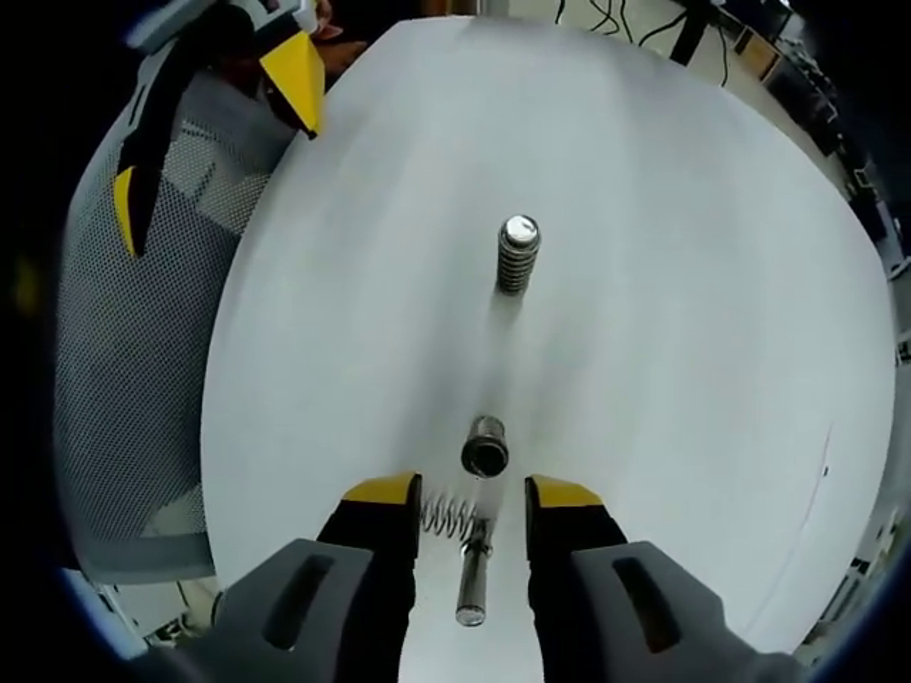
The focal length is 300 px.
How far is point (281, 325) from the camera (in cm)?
16.3
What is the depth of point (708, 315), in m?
0.145
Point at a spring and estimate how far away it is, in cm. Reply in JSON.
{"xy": [520, 235], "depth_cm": 9.8}
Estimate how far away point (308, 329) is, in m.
0.161
